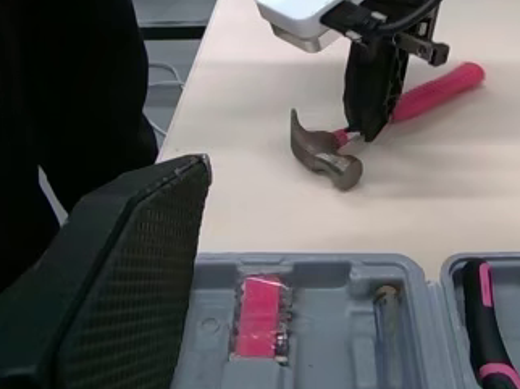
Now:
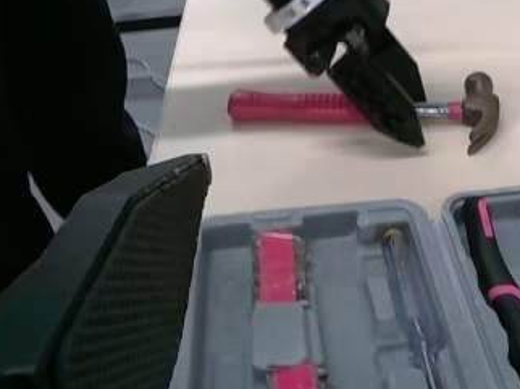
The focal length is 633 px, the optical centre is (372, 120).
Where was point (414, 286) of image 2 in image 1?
[401, 352]
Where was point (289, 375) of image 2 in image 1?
out of view
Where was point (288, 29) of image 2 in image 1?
moved
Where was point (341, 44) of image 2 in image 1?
moved
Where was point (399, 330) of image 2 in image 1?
out of view
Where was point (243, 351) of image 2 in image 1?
out of view
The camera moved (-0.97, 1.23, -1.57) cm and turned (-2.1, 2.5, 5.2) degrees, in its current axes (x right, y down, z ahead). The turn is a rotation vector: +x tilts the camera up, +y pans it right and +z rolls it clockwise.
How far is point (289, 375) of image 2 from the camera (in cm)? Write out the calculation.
Same point in image 1: out of view, so can't triangulate
Estimated depth ≈ 24.2 cm
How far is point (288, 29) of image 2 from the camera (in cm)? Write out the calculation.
Same point in image 1: it moved, so can't triangulate
Estimated depth ≈ 35.8 cm
